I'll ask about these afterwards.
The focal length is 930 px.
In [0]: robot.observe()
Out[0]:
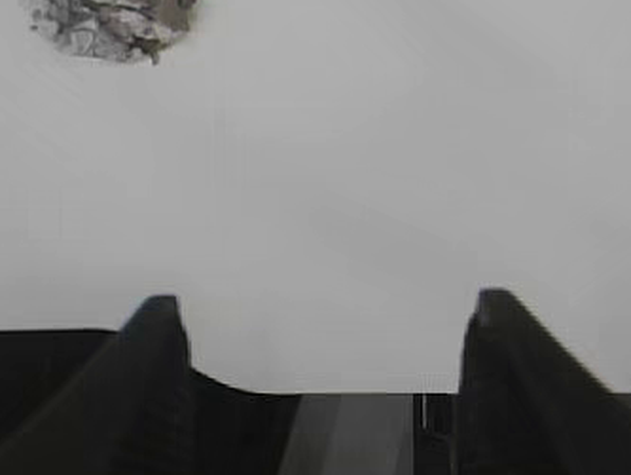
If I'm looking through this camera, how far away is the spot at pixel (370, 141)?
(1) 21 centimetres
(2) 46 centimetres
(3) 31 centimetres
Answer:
(3)
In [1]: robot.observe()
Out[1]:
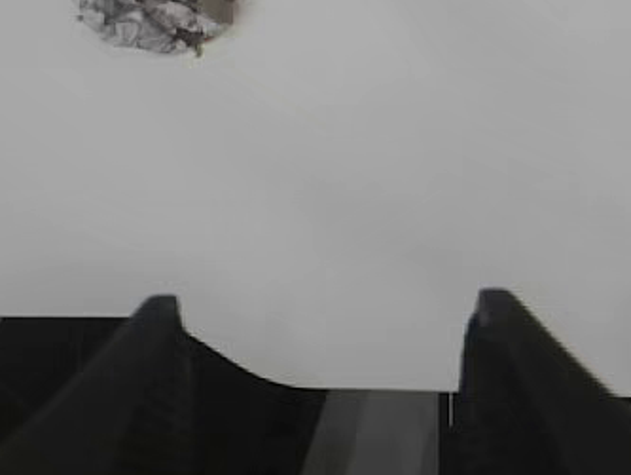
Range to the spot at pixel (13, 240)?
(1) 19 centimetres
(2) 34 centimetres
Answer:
(2)
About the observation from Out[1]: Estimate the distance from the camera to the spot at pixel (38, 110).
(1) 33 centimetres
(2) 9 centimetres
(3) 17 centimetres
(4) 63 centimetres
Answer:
(1)
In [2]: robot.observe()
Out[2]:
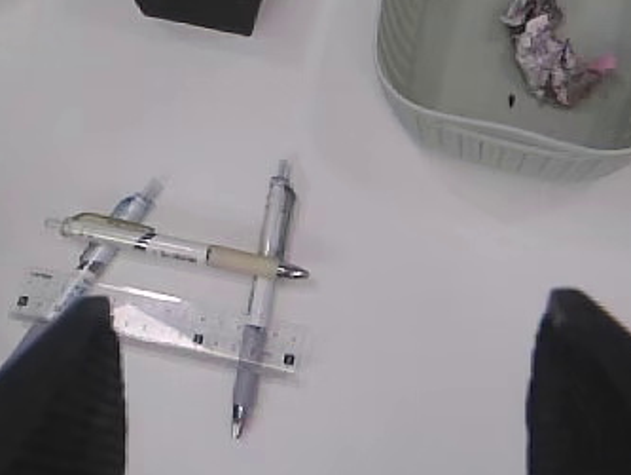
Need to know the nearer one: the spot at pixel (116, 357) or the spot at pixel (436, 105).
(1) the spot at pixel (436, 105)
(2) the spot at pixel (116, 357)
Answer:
(2)
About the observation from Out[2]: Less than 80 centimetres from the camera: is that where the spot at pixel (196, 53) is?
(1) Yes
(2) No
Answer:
(1)
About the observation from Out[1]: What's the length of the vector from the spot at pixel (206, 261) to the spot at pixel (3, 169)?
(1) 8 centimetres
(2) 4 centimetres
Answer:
(1)
